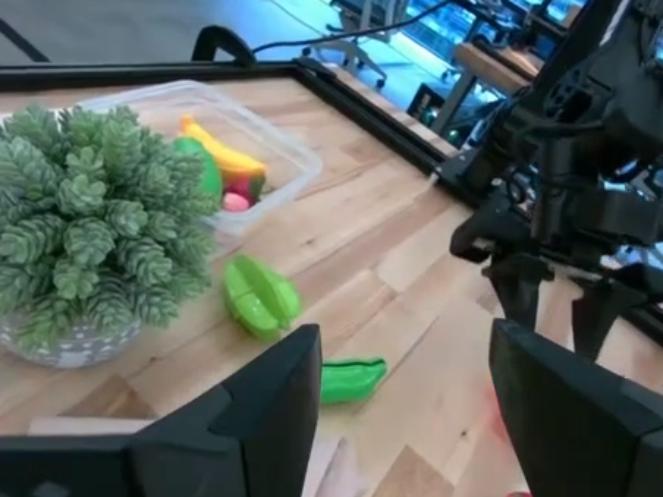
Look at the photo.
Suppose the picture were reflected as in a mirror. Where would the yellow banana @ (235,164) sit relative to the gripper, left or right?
Right.
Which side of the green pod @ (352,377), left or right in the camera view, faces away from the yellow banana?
Right.
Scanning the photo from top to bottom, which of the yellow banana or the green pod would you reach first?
The yellow banana.
